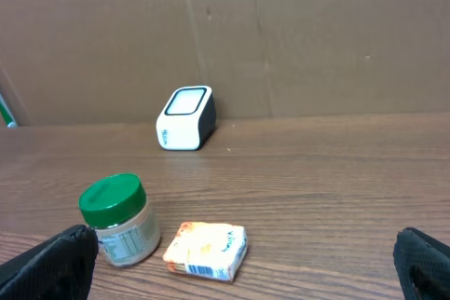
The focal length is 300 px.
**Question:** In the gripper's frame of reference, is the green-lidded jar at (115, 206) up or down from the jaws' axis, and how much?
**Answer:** down: 4.9 inches

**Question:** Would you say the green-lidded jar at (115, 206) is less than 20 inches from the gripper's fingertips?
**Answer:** yes

